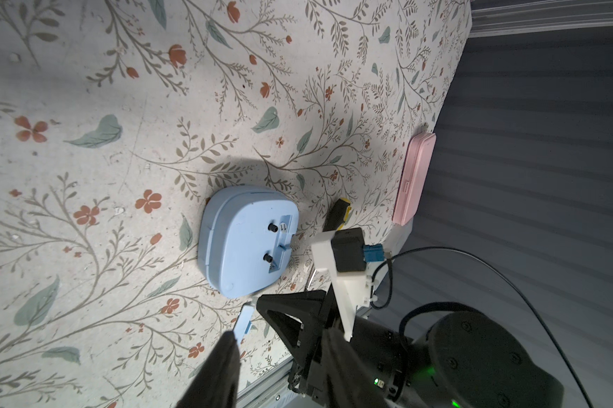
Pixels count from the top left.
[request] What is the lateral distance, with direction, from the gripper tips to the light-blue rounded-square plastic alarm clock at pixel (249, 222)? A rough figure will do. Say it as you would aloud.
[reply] one inch left
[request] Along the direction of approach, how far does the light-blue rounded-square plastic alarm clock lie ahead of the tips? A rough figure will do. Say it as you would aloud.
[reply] four inches
